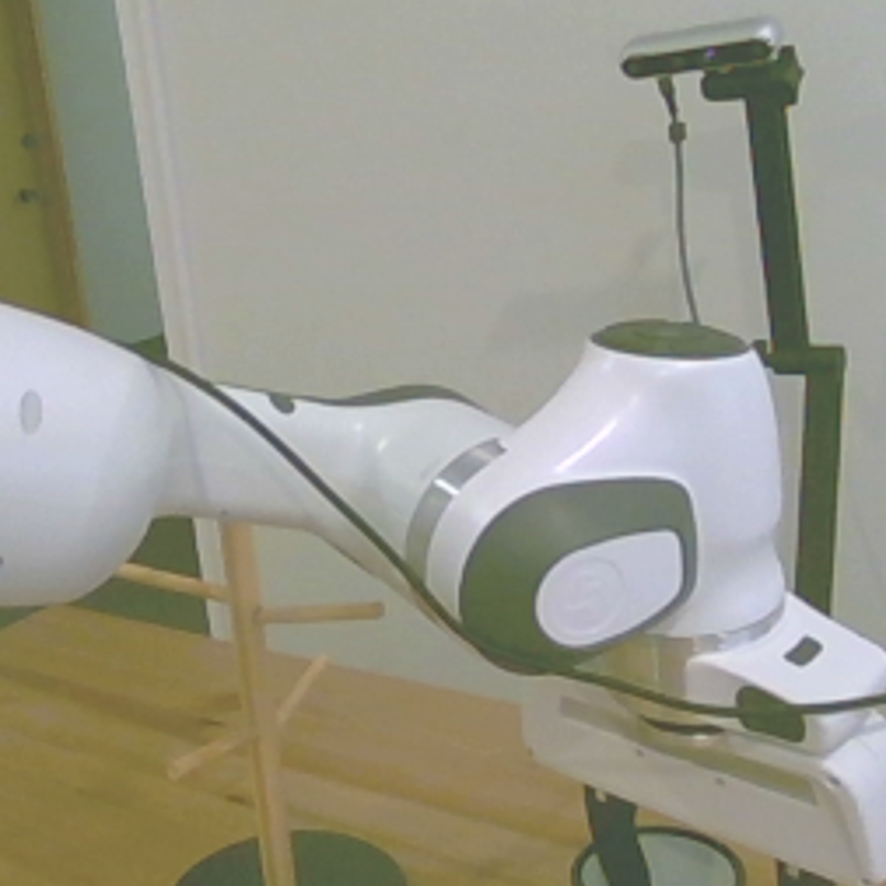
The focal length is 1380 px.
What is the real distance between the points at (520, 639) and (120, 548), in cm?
17.6
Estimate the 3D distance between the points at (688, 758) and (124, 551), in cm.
32.9
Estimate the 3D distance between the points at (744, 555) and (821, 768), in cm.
9.8
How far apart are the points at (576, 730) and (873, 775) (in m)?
0.157
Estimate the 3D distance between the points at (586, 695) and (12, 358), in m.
0.382
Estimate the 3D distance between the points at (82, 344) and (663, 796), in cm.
39.5
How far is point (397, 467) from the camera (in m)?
0.617
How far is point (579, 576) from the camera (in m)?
0.550
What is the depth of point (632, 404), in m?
0.571
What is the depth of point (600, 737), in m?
0.702
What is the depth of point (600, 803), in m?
0.730
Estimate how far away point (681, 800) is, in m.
0.677
